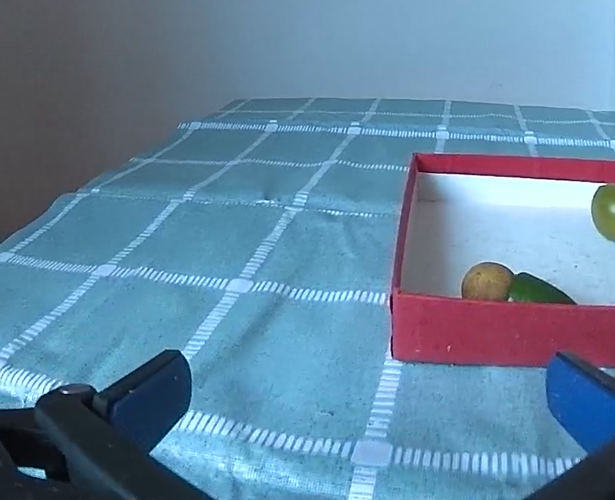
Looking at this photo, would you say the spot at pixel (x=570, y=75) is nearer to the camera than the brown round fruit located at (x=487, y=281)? No
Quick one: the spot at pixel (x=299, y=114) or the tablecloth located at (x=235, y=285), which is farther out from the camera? The spot at pixel (x=299, y=114)
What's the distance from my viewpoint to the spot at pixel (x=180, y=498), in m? 0.069 m
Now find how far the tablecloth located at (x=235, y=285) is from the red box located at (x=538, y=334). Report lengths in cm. 16.3 cm
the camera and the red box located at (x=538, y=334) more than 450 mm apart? No
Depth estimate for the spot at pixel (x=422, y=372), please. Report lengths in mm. 230 mm
